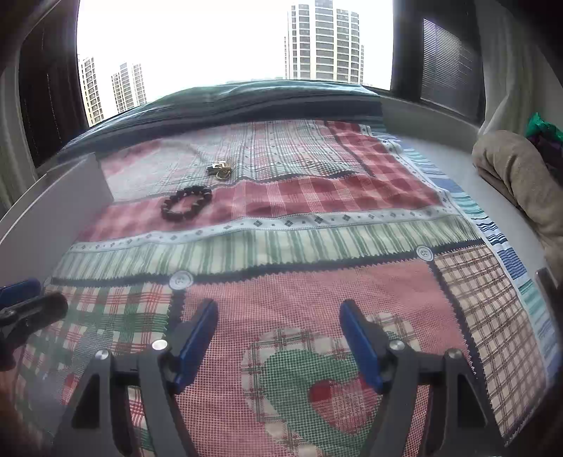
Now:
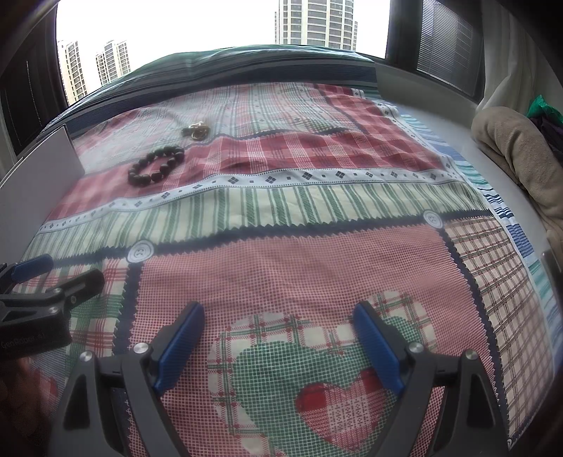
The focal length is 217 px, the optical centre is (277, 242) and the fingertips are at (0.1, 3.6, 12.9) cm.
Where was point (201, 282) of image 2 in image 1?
[236, 305]
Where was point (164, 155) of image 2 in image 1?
[192, 192]
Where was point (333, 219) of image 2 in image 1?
[339, 257]
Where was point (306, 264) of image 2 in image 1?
[318, 292]
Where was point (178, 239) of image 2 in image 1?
[214, 272]
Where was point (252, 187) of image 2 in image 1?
[274, 230]
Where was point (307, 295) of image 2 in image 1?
[319, 315]
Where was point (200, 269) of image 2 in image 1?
[234, 296]
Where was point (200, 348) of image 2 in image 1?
[235, 355]
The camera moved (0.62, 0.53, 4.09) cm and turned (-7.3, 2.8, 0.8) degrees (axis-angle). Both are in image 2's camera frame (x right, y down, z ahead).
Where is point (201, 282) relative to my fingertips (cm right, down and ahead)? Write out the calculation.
Match in image 1: (236, 305)
Lens distortion: small
Corrected for the turn = (236, 305) rotated by (7.3, -2.8, -0.8) degrees = (227, 277)
Shift in x = 227 - 201 = 26 px
Pixels from centre = 227 - 277 = -50 px
Depth = (focal length * move right - pixels from centre * move ahead) / shift = (217 * 0.62 - (-50) * 4.09) / 26 = (134.54 - (-204.5)) / 26 = 339.04 / 26 = 13.0 cm
Right of the camera ≈ -4.8 cm
Down from the camera ≈ 2.5 cm
From the fingertips = (right, down, depth) - fingertips = (-4.8, 2.5, 13.0) - (0.1, 3.6, 12.9) = (-4.9, -1.1, 0.1) cm
Between the fingers? maybe
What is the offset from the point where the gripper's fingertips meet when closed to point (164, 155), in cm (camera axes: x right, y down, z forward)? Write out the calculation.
Match in image 1: (192, 192)
Lens distortion: too large to triangulate
Depth by eye ≈ 23.4 cm
Right of the camera ≈ -14.5 cm
Down from the camera ≈ -11.3 cm
From the fingertips = (right, down, depth) - fingertips = (-14.5, -11.3, 23.4) - (0.1, 3.6, 12.9) = (-14.6, -14.9, 10.5) cm
Between the fingers? no
